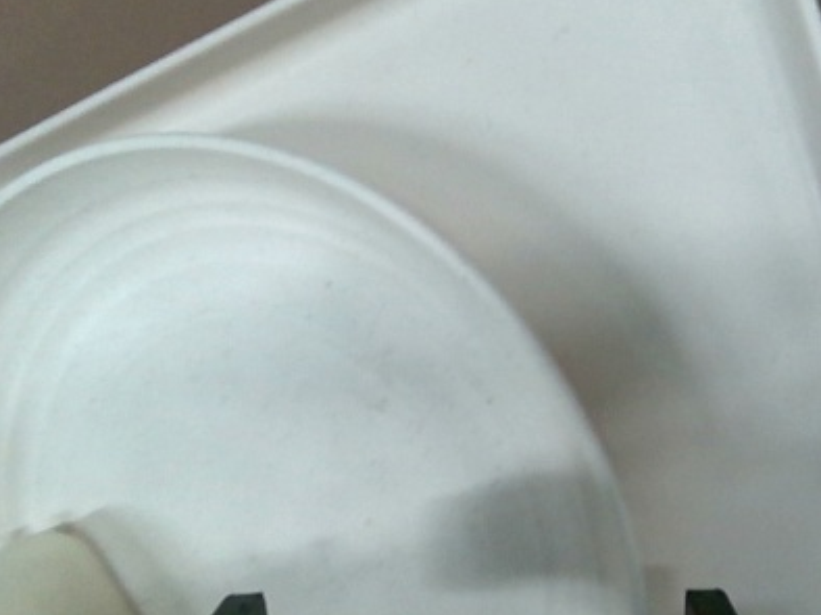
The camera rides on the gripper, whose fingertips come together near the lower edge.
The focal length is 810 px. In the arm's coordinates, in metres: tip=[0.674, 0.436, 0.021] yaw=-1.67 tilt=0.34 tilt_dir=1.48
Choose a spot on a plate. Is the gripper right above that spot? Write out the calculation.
Plate: pixel (188, 353)
Where the gripper would land: (495, 591)
Offset right in the image ≈ -0.076 m
Offset up in the image ≈ 0.049 m
Image right, in the arm's axes = (cos(yaw), sin(yaw)) = (cos(-1.67), sin(-1.67)) = (-0.099, -0.995)
Image up, in the arm's axes = (-sin(yaw), cos(yaw)) = (0.995, -0.099)
Move = offset right · image right + offset up · image up = -0.076 · (-0.099, -0.995) + 0.049 · (0.995, -0.099) = (0.056, 0.071) m
New position = tip + move = (0.674, 0.436) + (0.056, 0.071) = (0.730, 0.507) m
Distance to move = √(0.056² + 0.071²) = 0.090 m
Lined up (within 0.02 m)? 0.090 ≥ 0.02, so no
